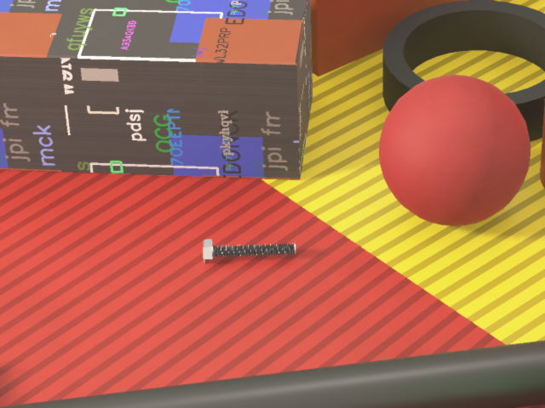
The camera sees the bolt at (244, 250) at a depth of 798 mm.
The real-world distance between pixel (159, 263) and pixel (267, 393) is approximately 123 mm.
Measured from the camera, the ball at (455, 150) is 771 mm away.
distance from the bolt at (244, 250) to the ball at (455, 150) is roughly 103 mm
